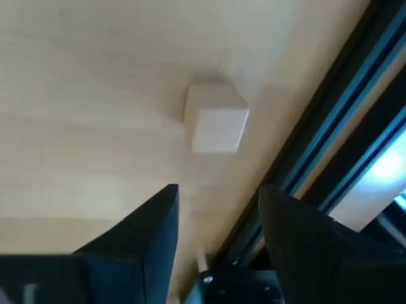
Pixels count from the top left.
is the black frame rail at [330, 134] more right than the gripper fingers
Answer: Yes.
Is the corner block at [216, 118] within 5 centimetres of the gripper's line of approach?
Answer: Yes.
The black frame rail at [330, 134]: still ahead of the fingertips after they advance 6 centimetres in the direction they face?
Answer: Yes.
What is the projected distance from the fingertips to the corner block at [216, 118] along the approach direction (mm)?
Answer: In the gripper's forward direction, the gap from the tips to the corner block at [216, 118] measures 48 millimetres.
